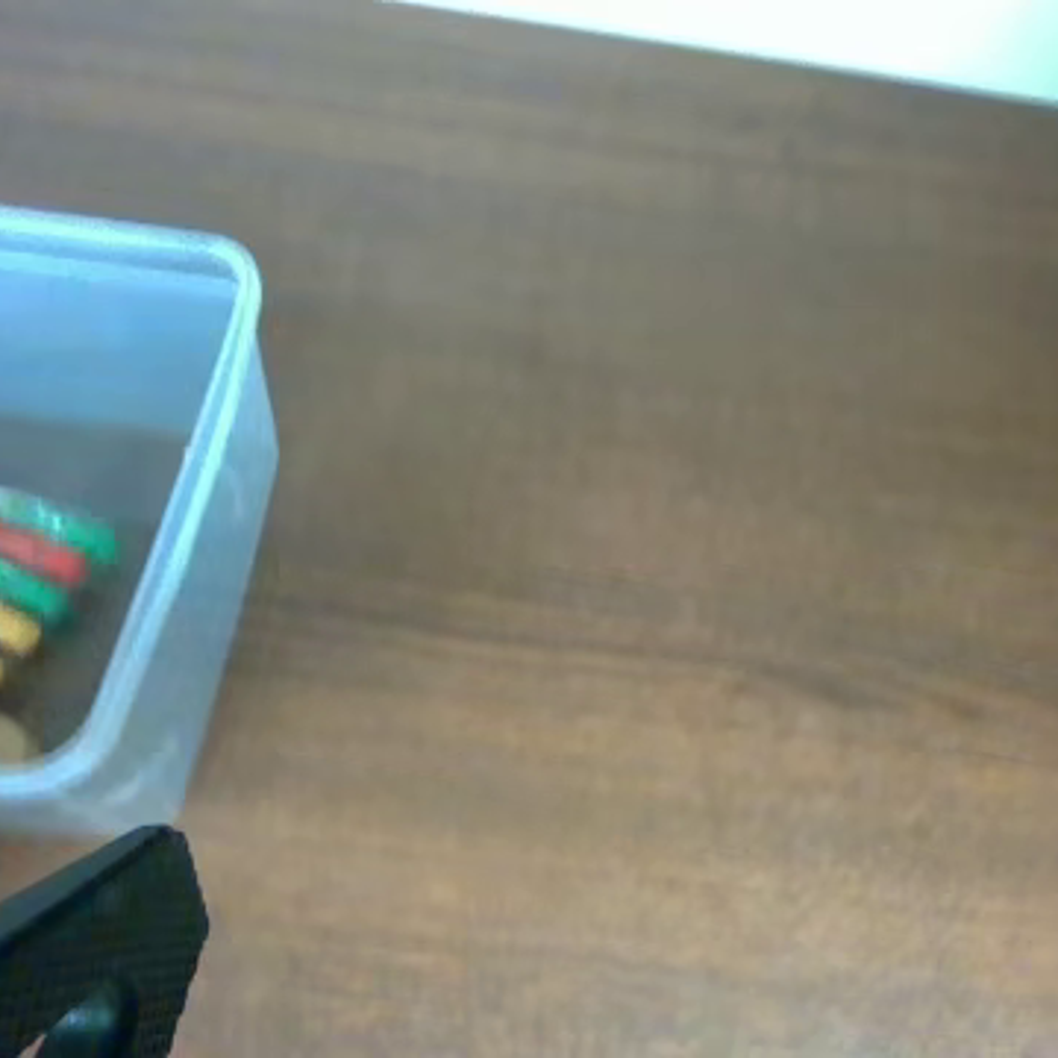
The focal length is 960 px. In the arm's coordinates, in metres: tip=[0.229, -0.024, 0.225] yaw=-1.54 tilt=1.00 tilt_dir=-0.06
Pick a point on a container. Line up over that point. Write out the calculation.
Container: at (51, 333)
Going straight down, the gripper lands at: (535, 1041)
Gap right in the picture ≈ -0.192 m
Gap up in the picture ≈ 0.218 m
Picture right, in the arm's axes = (cos(yaw), sin(yaw)) = (cos(-1.54), sin(-1.54)) = (0.031, -1.000)
Picture up, in the arm's axes = (-sin(yaw), cos(yaw)) = (1.000, 0.031)
Move = gap right × picture right + gap up × picture up = -0.192 × (0.031, -1.000) + 0.218 × (1.000, 0.031) = (0.212, 0.199) m
Target = tip + move = (0.229, -0.024) + (0.212, 0.199) = (0.441, 0.175) m
Length of the move = √(0.212² + 0.199²) = 0.291 m
Lined up to begin with (within 0.02 m)? 0.291 ≥ 0.02, so no
